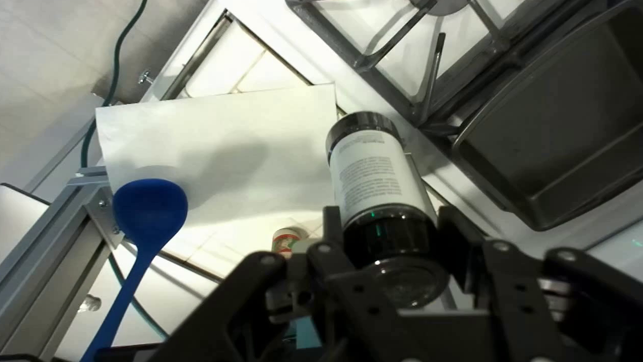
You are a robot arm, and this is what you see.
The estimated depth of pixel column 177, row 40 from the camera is 53.0in.
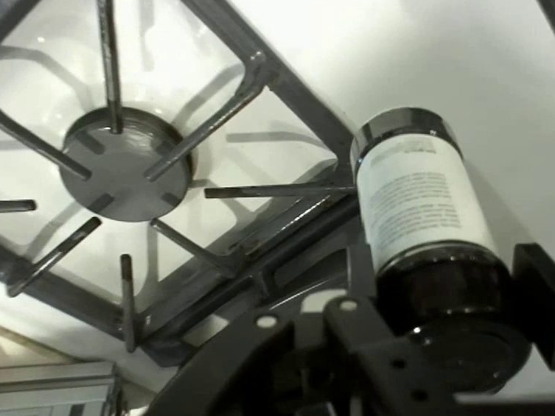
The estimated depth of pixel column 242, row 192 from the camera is 15.7in.
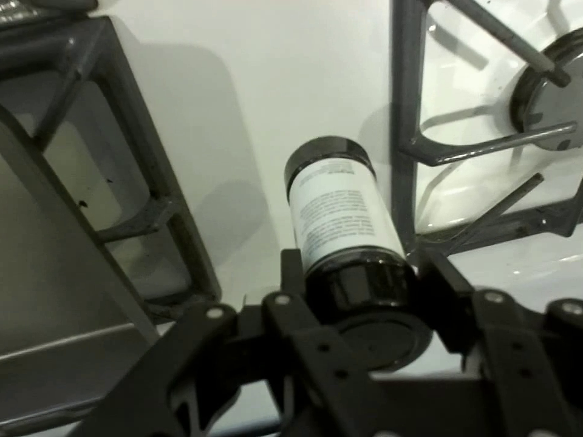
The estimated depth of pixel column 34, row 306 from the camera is 11.8in.
